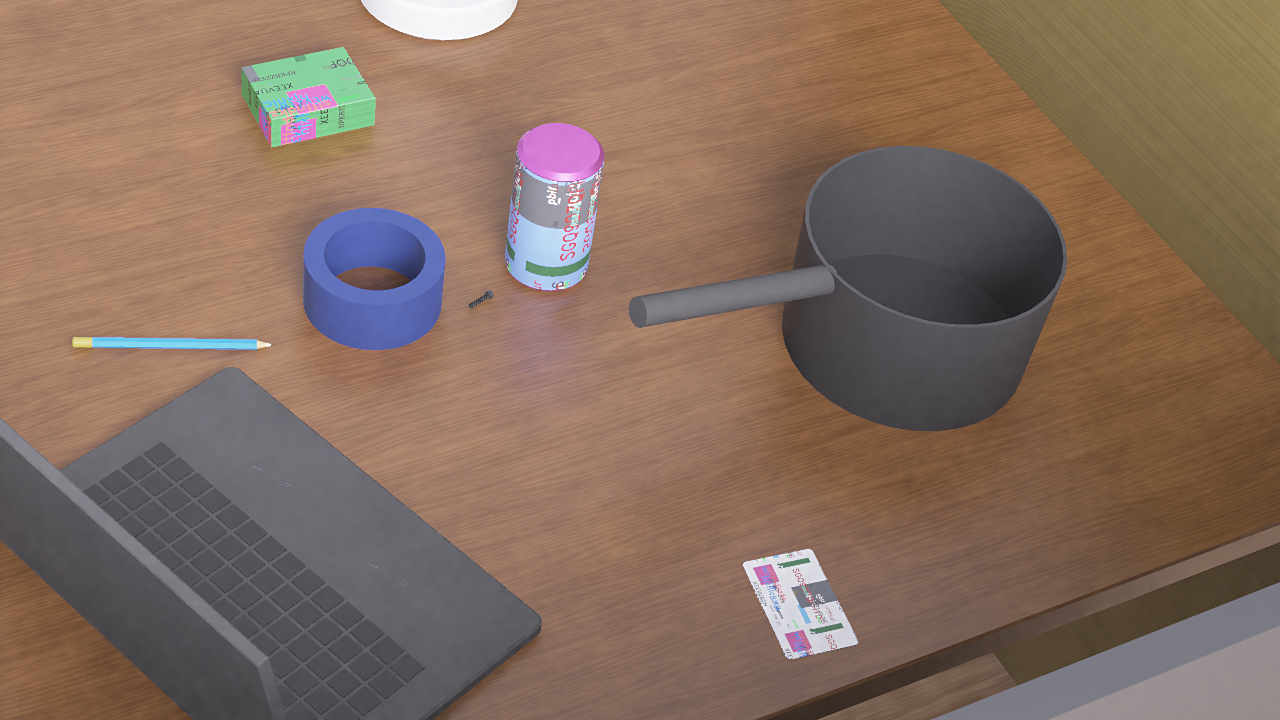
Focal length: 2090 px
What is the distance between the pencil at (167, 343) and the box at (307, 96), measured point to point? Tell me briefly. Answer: It comes to 0.28 m.
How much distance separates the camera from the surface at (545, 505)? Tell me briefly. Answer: Looks like 1.48 m.
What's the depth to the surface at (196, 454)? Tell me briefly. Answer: Looks like 1.46 m.
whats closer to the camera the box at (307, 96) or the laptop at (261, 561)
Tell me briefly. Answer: That's the laptop.
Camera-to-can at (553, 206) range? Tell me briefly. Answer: I'd say 1.57 m.
